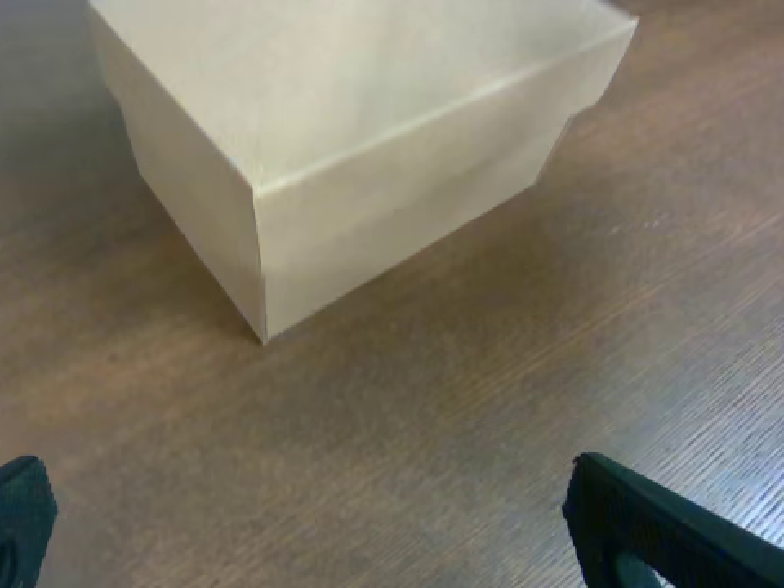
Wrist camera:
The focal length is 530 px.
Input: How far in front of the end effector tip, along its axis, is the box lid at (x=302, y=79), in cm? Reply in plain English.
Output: Moving straight along its axis, the tool tip reaches the level of the box lid at (x=302, y=79) after 13.7cm.
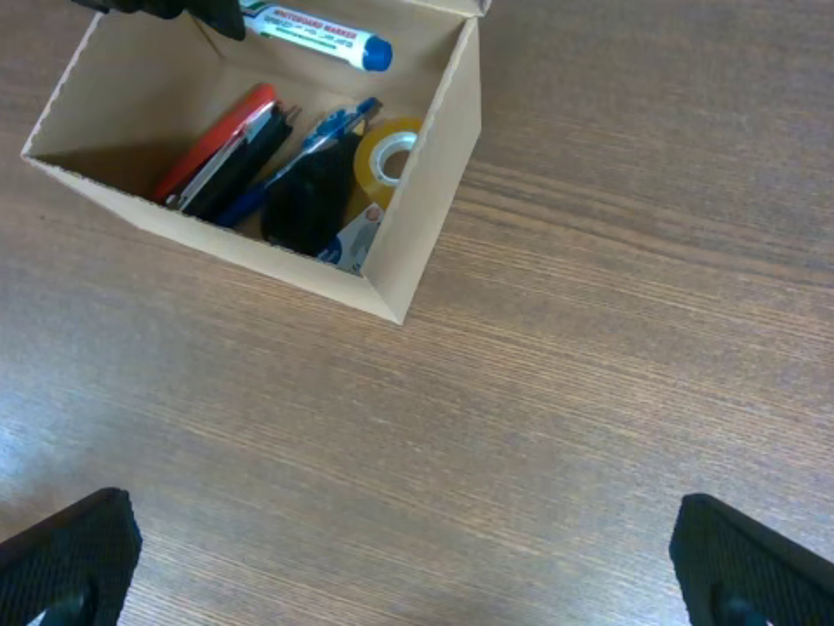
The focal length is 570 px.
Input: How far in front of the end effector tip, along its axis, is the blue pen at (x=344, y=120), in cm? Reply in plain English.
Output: Moving straight along its axis, the tool tip reaches the level of the blue pen at (x=344, y=120) after 30.2cm.
